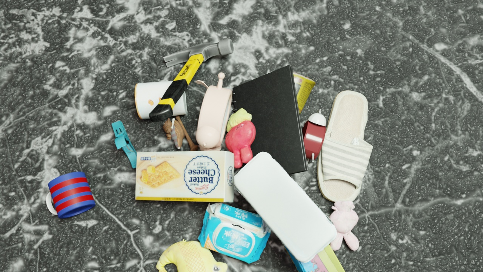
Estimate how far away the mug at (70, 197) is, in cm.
75.0
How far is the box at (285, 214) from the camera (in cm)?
64.5
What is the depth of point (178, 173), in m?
0.705
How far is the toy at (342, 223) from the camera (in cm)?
75.5
